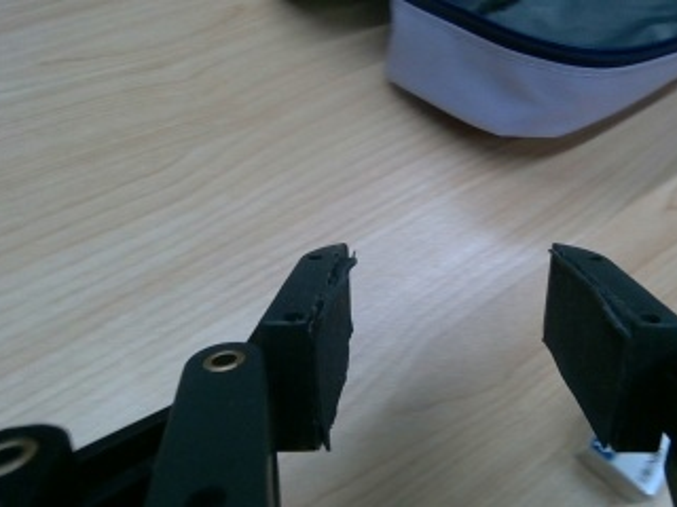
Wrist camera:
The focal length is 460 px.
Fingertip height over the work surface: 34 mm
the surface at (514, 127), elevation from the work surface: 22 mm
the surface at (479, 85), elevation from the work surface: 31 mm
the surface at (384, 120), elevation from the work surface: 0 mm
